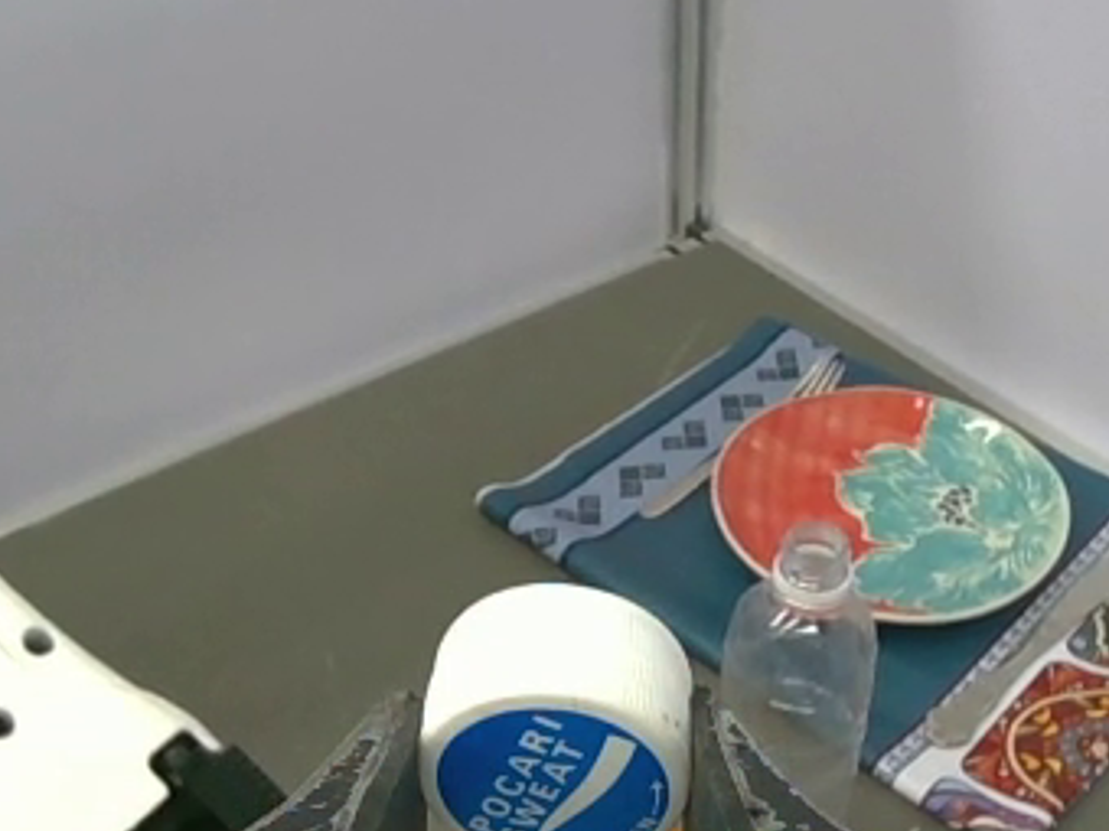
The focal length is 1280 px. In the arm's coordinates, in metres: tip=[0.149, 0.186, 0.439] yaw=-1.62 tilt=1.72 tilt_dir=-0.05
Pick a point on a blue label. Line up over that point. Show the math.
Blue label: pixel (552, 787)
Spot straight below the gripper: (561, 724)
Error right in the picture ~ -0.001 m
Error up in the picture ~ -0.015 m
Picture right, in the arm's axes = (cos(yaw), sin(yaw)) = (cos(-1.62), sin(-1.62)) = (-0.049, -0.999)
Picture up, in the arm's axes = (-sin(yaw), cos(yaw)) = (0.999, -0.049)
Move = error right * picture right + error up * picture up = -0.001 * (-0.049, -0.999) + (-0.015) * (0.999, -0.049) = (-0.015, 0.002) m
New position = tip + move = (0.149, 0.186) + (-0.015, 0.002) = (0.134, 0.188) m
Length of the move = sqrt((-0.015)**2 + 0.002**2) = 0.015 m
Lined up before the move (within 0.02 m)? 0.015 < 0.02, so yes
